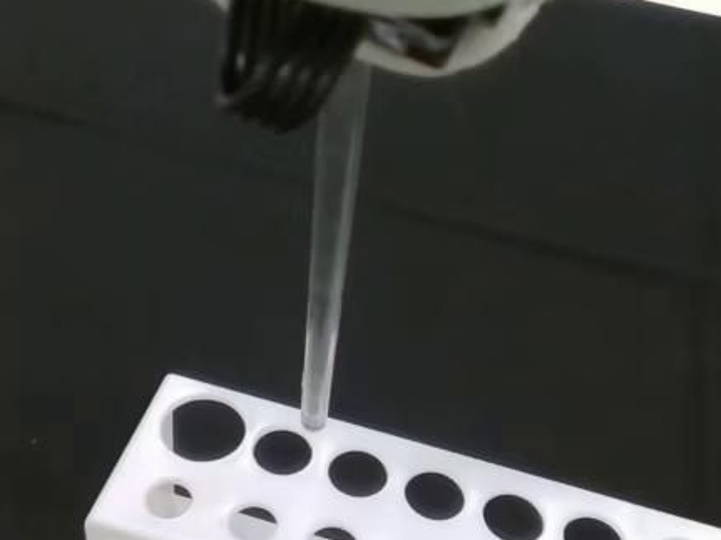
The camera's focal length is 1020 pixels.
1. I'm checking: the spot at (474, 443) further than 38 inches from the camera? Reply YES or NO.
NO
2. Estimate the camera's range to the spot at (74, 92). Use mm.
674
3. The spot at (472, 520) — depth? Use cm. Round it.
36
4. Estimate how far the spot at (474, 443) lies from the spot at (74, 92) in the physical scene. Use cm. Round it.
36
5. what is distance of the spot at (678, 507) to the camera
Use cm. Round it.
49
